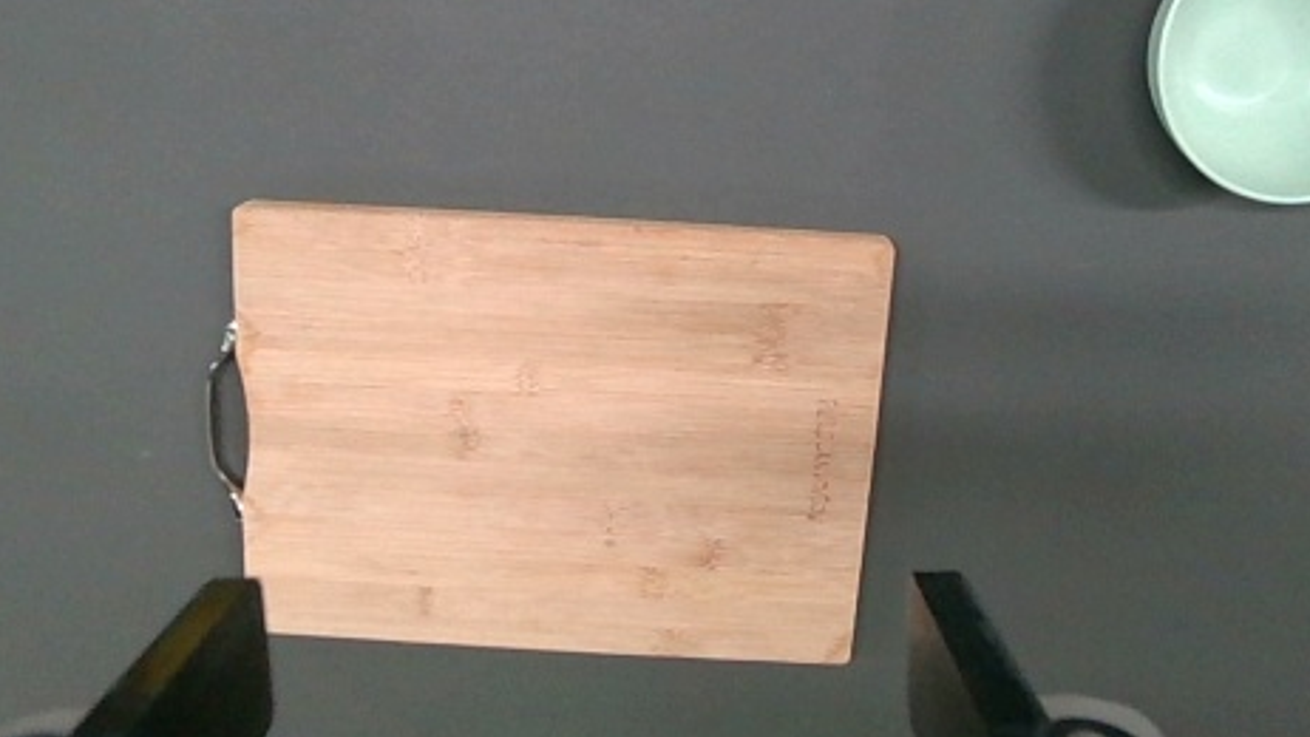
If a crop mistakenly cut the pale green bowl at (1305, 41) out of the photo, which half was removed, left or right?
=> Right
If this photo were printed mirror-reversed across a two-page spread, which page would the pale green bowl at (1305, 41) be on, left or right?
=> Left
